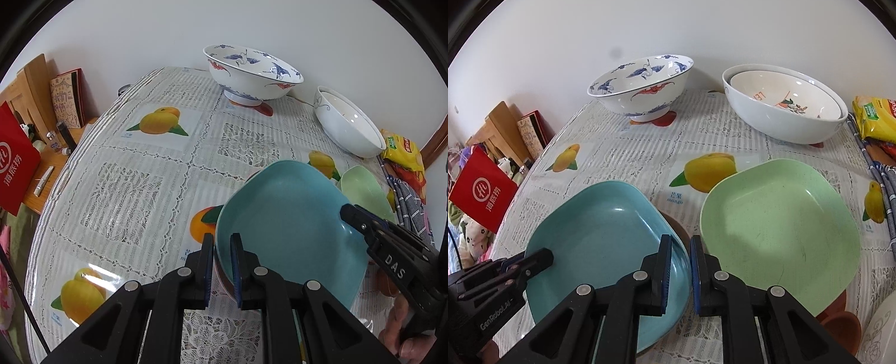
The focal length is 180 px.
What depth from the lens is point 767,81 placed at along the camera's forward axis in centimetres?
26.0

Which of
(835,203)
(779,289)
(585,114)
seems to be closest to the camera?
(779,289)

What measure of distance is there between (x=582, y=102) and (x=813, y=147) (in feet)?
1.854

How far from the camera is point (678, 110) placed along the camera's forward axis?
0.995 feet

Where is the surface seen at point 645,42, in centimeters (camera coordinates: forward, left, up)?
(30.2, 5.8, 29.4)

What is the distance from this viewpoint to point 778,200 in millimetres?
165

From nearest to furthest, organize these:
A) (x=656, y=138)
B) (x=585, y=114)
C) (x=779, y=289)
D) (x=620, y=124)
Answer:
(x=779, y=289), (x=656, y=138), (x=620, y=124), (x=585, y=114)

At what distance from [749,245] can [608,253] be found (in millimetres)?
125

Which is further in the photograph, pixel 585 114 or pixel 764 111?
pixel 585 114

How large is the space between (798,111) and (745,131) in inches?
4.54

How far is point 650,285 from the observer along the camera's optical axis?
70mm

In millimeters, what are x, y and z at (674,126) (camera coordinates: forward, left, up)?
(273, -4, 85)

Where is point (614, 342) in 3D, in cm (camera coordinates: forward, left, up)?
(3.6, 1.8, -4.7)

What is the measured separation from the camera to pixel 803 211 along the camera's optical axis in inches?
6.00

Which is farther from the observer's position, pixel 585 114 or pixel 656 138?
pixel 585 114

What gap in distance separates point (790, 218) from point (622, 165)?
21.0 centimetres

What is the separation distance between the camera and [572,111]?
19.45 inches

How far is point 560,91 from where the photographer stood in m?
0.438

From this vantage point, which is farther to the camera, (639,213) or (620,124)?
(620,124)

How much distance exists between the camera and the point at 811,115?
22.3cm

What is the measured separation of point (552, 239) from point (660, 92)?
0.218m

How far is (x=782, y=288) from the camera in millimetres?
57

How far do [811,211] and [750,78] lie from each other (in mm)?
238
